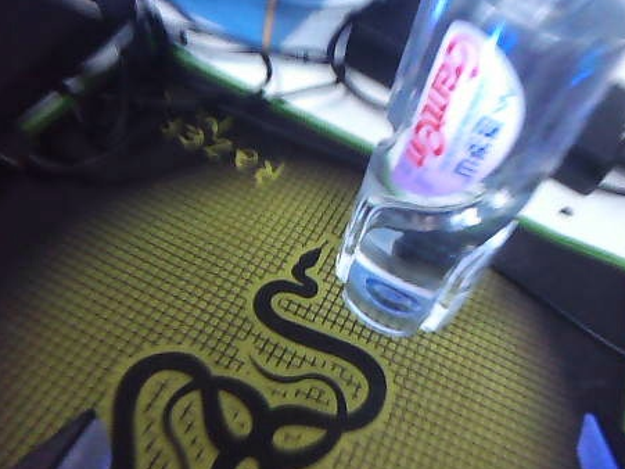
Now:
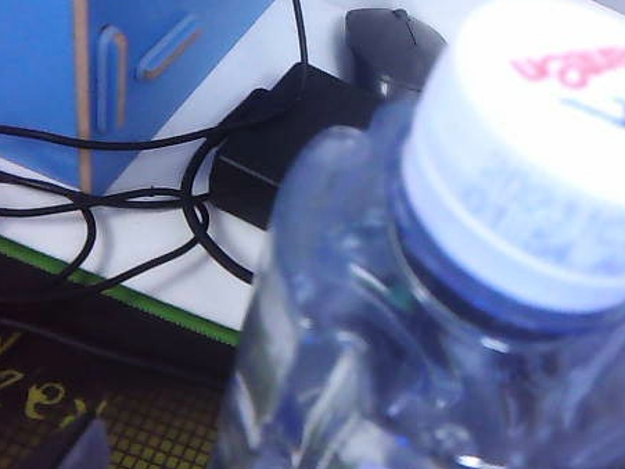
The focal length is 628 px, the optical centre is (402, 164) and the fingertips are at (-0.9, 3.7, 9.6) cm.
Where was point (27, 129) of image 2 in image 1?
out of view
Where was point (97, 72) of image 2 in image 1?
out of view
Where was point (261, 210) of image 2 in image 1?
[383, 69]
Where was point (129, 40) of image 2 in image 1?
out of view
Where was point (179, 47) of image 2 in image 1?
out of view
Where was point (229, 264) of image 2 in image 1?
[362, 98]
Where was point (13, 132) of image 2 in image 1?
out of view
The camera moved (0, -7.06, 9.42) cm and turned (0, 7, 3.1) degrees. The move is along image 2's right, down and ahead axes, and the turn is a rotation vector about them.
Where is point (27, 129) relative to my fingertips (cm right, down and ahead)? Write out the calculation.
Same point in image 1: out of view, so can't triangulate
Estimated depth ≈ 22.1 cm
Right of the camera = (x - centre x) * depth / focal length = (27 - 402) * 22.1 / 628 = -13.2 cm
Down from the camera = (y - centre y) * depth / focal length = (129 - 164) * 22.1 / 628 = -1.2 cm
From the fingertips = (right, down, depth) - fingertips = (-13.2, -1.2, 22.1) - (-0.9, 3.7, 9.6) = (-12.3, -4.9, 12.5) cm
Between the fingers? no
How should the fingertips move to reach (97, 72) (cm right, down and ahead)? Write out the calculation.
Same point in image 1: out of view, so can't triangulate
Estimated depth ≈ 20.6 cm
Right of the camera = (x - centre x) * depth / focal length = (97 - 402) * 20.6 / 628 = -10.0 cm
Down from the camera = (y - centre y) * depth / focal length = (72 - 164) * 20.6 / 628 = -3.0 cm
From the fingertips = (right, down, depth) - fingertips = (-10.0, -3.0, 20.6) - (-0.9, 3.7, 9.6) = (-9.1, -6.7, 11.0) cm
Between the fingers? no
